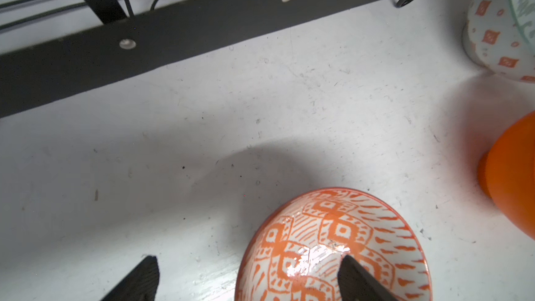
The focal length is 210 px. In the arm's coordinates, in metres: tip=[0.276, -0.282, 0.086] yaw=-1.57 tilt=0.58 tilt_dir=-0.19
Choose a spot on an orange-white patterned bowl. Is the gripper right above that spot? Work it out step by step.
Orange-white patterned bowl: pixel (337, 222)
Where the gripper would land: (233, 224)
Offset right in the picture ≈ 0.078 m
Offset up in the picture ≈ 0.003 m
Picture right, in the arm's axes = (cos(yaw), sin(yaw)) = (cos(-1.57), sin(-1.57)) = (0.001, -1.000)
Picture up, in the arm's axes = (-sin(yaw), cos(yaw)) = (1.000, 0.001)
Move = offset right × picture right + offset up × picture up = 0.078 × (0.001, -1.000) + 0.003 × (1.000, 0.001) = (0.003, -0.078) m
Target = tip + move = (0.276, -0.282) + (0.003, -0.078) = (0.279, -0.360) m
Distance to move = √(0.003² + (-0.078)²) = 0.078 m
Lined up (within 0.02 m)? 0.078 ≥ 0.02, so no
